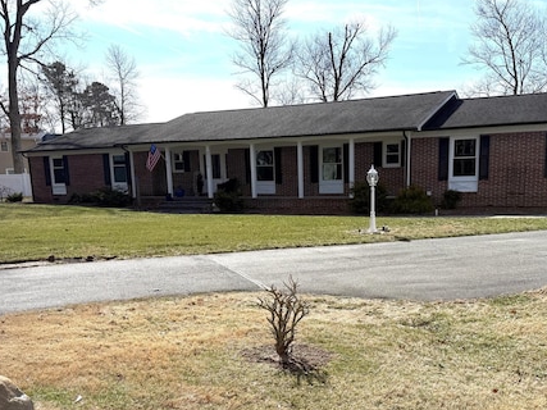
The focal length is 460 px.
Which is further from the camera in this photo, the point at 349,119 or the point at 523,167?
the point at 349,119

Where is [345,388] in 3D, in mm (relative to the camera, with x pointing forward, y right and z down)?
(3285, 520, 1326)

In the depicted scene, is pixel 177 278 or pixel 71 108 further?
pixel 71 108

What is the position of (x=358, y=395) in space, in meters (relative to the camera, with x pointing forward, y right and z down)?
(3.19, 0.60, 1.34)

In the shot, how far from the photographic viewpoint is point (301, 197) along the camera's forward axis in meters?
18.6

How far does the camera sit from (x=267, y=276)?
24.0ft

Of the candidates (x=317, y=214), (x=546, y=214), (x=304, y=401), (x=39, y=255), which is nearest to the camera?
(x=304, y=401)

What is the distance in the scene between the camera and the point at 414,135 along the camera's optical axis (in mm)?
16910

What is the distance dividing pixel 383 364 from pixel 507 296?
9.05 feet

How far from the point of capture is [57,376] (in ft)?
11.7

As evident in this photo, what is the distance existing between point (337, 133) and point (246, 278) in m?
11.4

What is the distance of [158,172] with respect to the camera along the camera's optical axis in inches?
928

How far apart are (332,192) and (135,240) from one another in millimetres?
9969

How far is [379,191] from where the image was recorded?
53.8 ft

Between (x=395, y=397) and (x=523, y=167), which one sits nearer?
(x=395, y=397)

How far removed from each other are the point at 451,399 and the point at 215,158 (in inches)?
789

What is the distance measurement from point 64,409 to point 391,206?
1433cm

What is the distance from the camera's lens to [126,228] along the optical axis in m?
13.5

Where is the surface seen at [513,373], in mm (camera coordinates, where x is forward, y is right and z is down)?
(3487, 1891, 1331)

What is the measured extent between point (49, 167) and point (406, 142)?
19154 mm

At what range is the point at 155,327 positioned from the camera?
189 inches

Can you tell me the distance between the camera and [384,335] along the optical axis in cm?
440

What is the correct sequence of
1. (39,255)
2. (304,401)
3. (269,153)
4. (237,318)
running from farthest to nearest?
(269,153)
(39,255)
(237,318)
(304,401)
